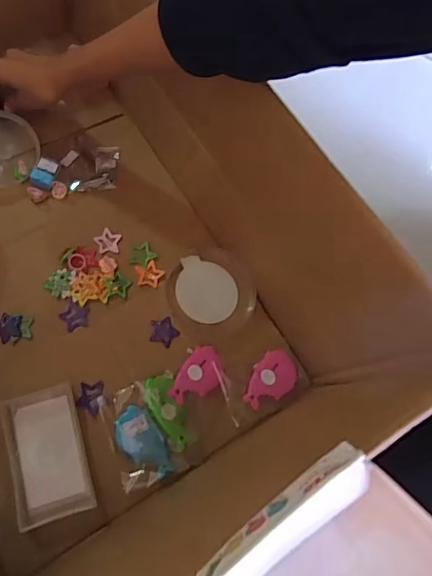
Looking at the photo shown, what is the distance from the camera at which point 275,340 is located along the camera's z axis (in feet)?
1.555

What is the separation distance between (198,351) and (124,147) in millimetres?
248

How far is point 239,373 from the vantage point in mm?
456

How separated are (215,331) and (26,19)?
1.468 feet

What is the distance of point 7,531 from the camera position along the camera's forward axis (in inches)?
14.88

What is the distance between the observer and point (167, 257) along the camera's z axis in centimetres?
47.3

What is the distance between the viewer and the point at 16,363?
0.409 m

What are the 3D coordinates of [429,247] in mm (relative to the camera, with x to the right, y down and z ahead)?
(211, -51, 522)

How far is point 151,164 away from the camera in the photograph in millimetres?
496

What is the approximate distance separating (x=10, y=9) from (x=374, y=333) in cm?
52.7

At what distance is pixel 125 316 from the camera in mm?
447

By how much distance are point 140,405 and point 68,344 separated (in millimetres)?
88

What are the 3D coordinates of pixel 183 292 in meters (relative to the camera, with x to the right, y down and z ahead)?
(-0.041, 0.000, 0.467)

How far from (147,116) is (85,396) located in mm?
314

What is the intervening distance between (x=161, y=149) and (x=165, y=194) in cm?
5.8

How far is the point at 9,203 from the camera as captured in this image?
44.7cm

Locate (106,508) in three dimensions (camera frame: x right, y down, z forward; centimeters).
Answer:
(-9.9, 17.9, 39.8)

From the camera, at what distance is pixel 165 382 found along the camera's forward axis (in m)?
0.430
